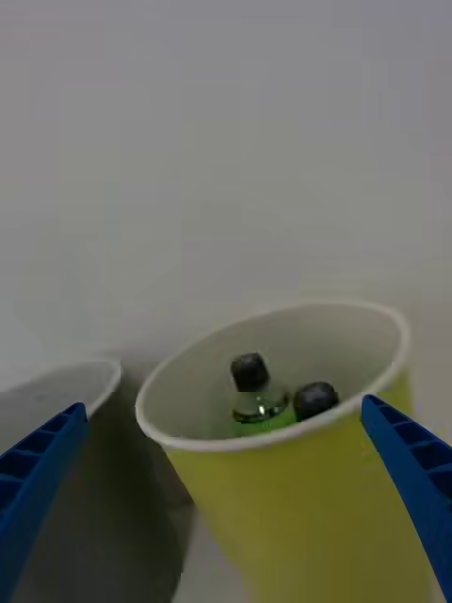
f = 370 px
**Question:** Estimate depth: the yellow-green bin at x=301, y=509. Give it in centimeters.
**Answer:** 21.2

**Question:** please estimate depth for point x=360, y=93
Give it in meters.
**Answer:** 0.302

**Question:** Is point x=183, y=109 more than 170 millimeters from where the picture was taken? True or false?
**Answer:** true

